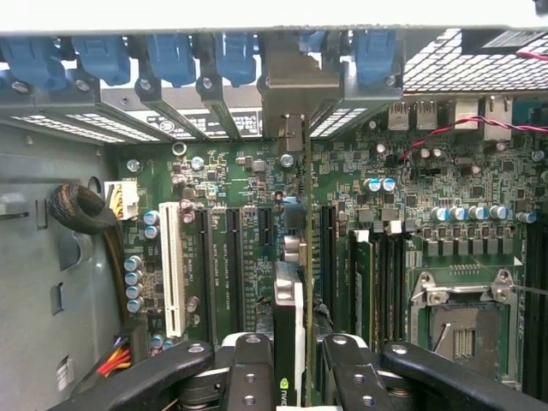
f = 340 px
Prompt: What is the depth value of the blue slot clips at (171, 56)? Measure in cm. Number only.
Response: 9.6

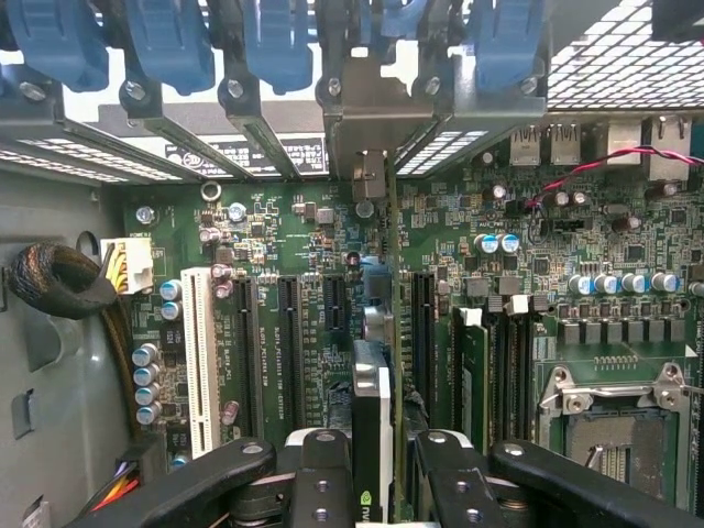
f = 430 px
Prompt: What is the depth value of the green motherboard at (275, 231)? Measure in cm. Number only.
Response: 19.9

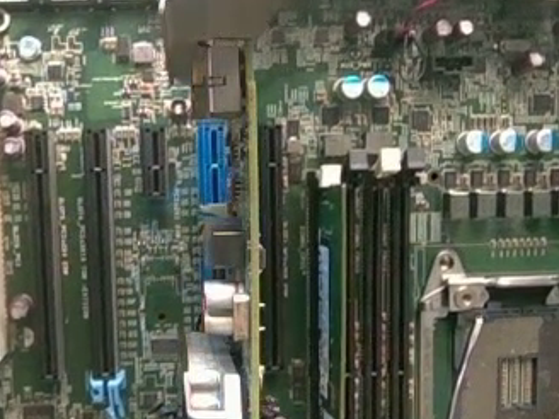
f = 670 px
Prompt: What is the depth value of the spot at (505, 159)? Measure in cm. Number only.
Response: 26.4

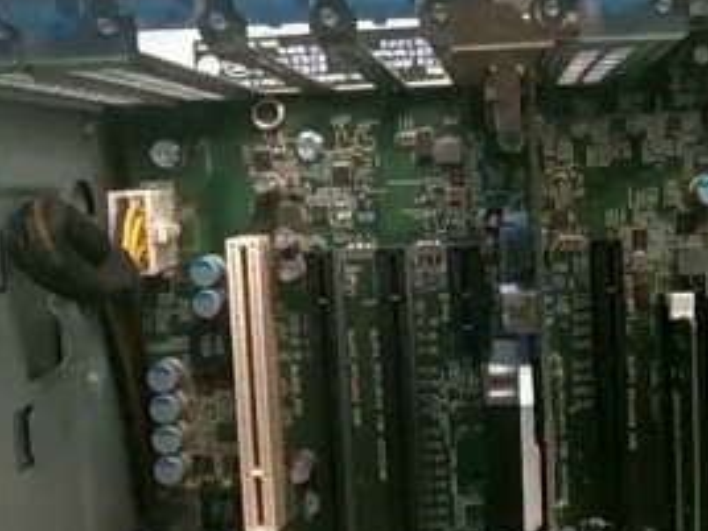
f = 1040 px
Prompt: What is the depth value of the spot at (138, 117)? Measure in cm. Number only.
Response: 31.2

